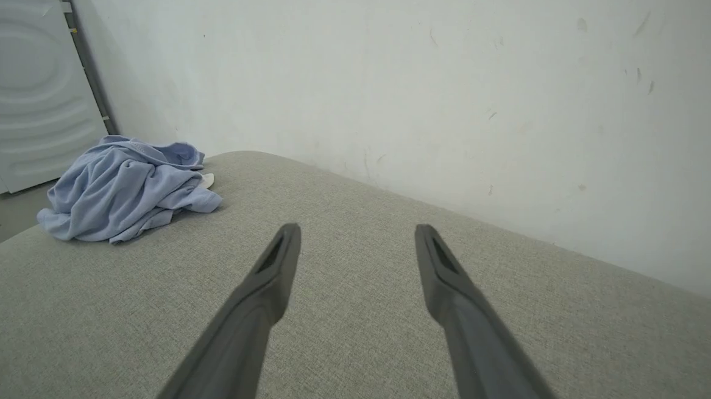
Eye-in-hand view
The spot at (49, 248) farther than the spot at (679, 16) by? I need it in millimeters. No need to be exact.
Answer:
62
The spot at (75, 32) farther than the garment near (126, 196) by? I need it in millimeters. No need to be exact.
Answer:
860
The spot at (319, 171) farther than the spot at (647, 40) by? I need it in millimeters. No need to be exact.
Answer:
241
The spot at (47, 152) farther than the spot at (392, 55) by? I need it in millimeters. No need to be exact.
Answer:
742
So how far is the garment near (126, 196) from the spot at (392, 55)? I need it in millimeters. No need to be exact.
Answer:
449
How far apart are the spot at (75, 32) and the spot at (647, 40) in real space, point to point? I need it in millimeters. No need to be exact.
Answer:
1852
How far is it from the spot at (49, 248) over to the spot at (679, 16)? I need it in millimeters. No need to be exact.
Answer:
789
